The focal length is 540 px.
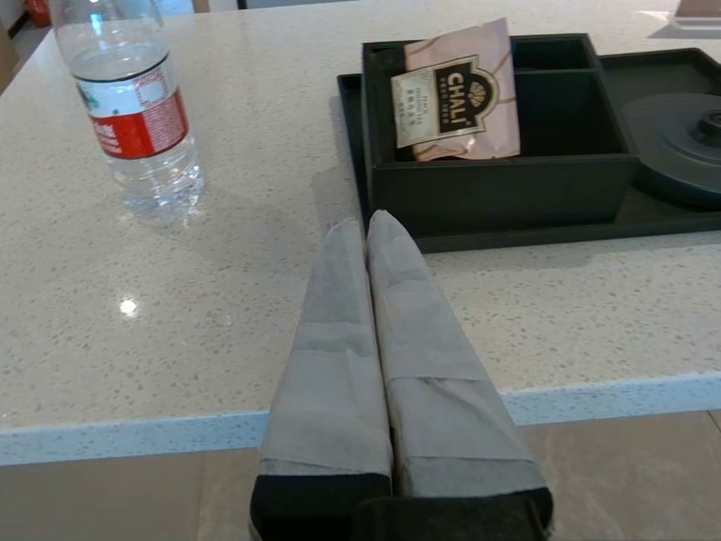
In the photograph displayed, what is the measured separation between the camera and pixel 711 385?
0.317m

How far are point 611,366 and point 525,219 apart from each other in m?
0.108

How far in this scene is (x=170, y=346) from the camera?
1.053 ft

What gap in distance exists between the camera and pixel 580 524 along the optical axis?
45.06 inches

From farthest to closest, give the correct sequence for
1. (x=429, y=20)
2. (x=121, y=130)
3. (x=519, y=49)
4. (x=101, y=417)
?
(x=429, y=20)
(x=519, y=49)
(x=121, y=130)
(x=101, y=417)

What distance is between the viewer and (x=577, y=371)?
0.312 metres

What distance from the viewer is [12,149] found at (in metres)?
0.472

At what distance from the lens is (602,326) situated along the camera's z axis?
333 mm

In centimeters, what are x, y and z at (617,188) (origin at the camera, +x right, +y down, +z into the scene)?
(16.0, -5.2, 35.7)

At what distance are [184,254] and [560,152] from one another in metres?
0.284

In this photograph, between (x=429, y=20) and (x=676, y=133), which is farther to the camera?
(x=429, y=20)

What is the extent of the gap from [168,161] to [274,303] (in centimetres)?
12.5

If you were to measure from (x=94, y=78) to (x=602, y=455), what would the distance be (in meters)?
1.272

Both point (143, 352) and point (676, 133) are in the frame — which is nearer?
point (143, 352)

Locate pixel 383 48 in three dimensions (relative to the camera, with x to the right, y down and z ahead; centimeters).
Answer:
(1.6, -16.0, 39.7)

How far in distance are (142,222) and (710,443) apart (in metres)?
1.346

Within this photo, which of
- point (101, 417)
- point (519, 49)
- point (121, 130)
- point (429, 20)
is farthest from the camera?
point (429, 20)

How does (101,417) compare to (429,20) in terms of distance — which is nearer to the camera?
(101,417)

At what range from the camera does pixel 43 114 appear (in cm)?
51.5

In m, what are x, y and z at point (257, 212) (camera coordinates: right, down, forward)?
(-0.078, -0.043, 0.405)

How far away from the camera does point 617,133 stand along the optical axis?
14.07 inches

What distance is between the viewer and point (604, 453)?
1244 millimetres

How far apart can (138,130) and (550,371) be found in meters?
0.288
